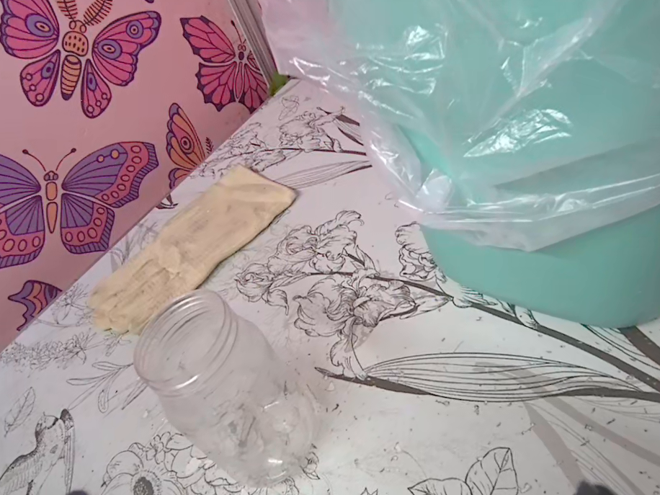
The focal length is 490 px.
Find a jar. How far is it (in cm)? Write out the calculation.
Pixel: (241, 404)
Endpoints: (159, 313), (295, 469)
Size in pixels = sqrt((295 - 159)^2 + (469 - 313)^2) = 207 px
Physical size ≈ 13.3 cm
Distance from the camera = focal length * physical size / size in pixels = 490 * 13.3 / 207 = 31.5 cm
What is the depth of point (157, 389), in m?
0.269
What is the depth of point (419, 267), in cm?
42.5
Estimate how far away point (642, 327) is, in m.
0.317
